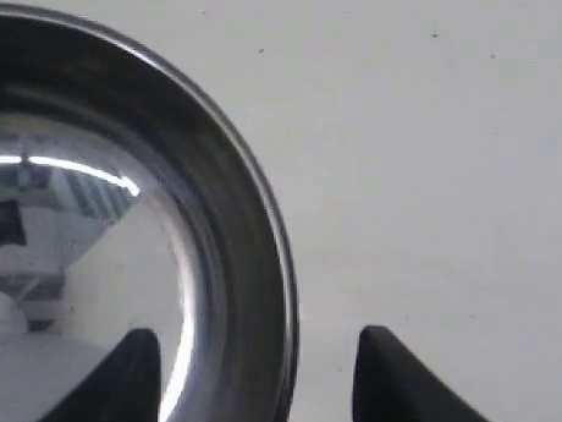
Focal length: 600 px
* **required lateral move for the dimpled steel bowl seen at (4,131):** Left.
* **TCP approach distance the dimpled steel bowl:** 2 in.
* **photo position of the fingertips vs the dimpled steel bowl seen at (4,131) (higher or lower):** Lower.
